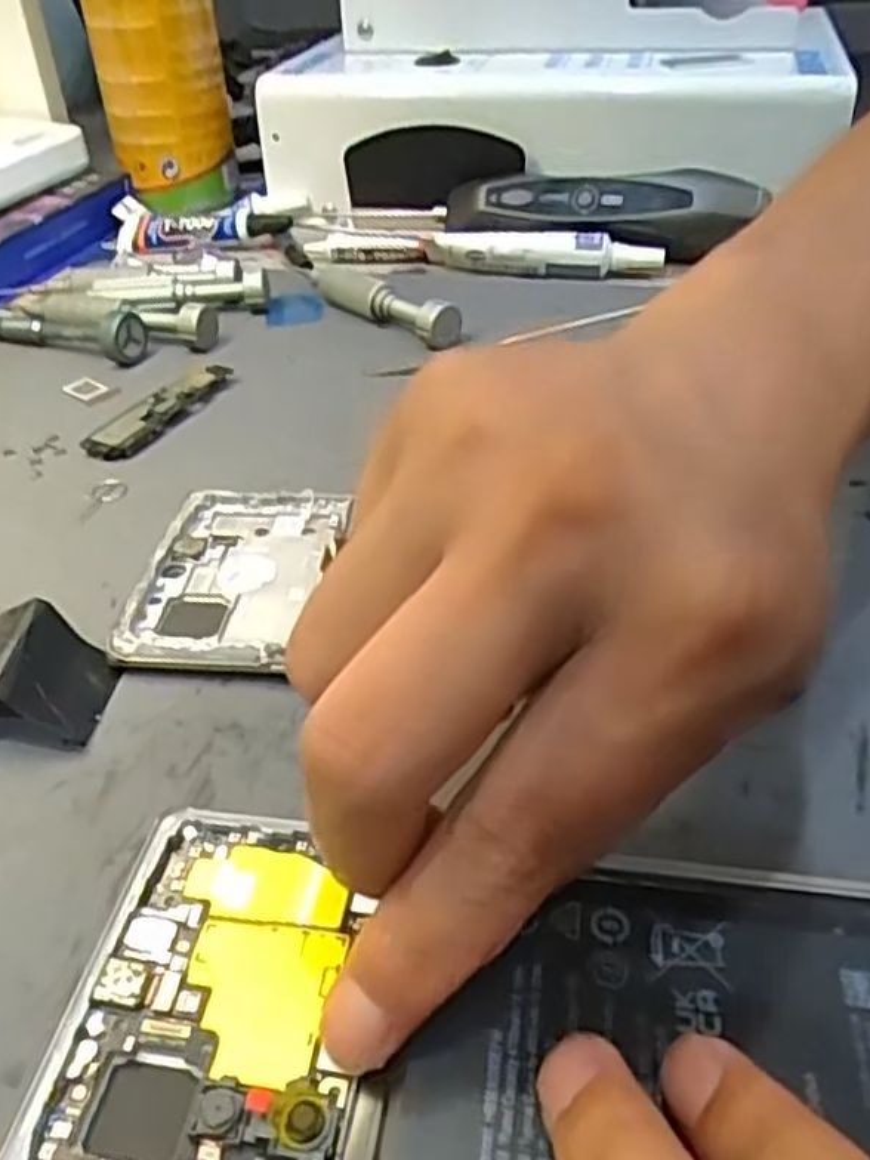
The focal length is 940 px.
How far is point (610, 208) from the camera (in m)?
0.412
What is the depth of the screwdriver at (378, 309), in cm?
38.3
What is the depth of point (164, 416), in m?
0.324
